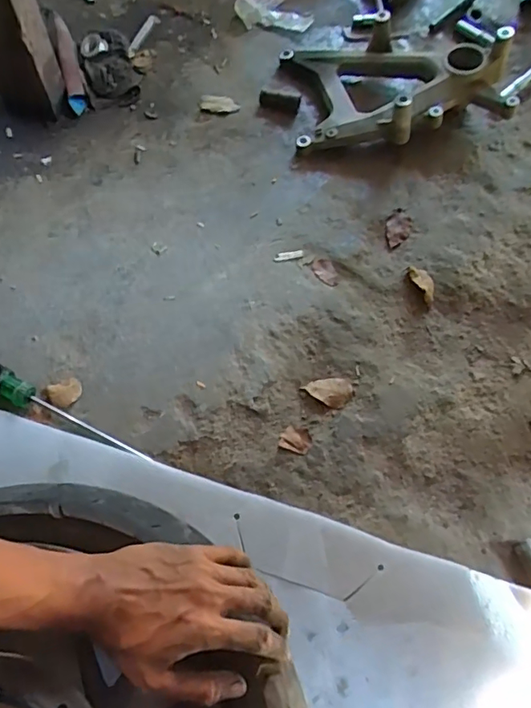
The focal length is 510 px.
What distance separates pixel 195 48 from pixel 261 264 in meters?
0.456

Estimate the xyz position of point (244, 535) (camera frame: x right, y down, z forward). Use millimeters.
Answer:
(-23, 195, 553)

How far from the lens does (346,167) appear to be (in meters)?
0.786

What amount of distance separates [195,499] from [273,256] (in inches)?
13.45

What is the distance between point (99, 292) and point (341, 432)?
14.31 inches

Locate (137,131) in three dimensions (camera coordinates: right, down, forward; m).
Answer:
(-0.201, -0.351, 0.809)

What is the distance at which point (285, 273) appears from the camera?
70.3cm

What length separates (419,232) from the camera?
0.738m

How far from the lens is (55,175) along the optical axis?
768 millimetres

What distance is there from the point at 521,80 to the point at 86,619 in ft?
3.227

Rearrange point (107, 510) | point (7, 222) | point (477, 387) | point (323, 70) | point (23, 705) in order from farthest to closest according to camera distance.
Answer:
point (323, 70) > point (7, 222) > point (477, 387) > point (107, 510) > point (23, 705)

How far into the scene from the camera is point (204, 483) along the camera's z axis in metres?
0.569

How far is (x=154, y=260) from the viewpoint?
2.331ft

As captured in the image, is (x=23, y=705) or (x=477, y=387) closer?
(x=23, y=705)

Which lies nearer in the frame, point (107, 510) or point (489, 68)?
point (107, 510)

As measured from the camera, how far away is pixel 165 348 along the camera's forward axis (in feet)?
2.136

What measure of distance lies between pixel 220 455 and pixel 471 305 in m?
0.401

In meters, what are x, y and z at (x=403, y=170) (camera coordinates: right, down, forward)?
(0.213, -0.284, 0.796)

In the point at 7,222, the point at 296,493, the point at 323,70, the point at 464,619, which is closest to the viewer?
the point at 464,619

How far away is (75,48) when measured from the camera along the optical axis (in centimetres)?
84.1

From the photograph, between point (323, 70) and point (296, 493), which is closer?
point (296, 493)

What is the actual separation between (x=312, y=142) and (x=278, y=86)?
0.128 metres

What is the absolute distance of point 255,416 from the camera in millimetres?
621
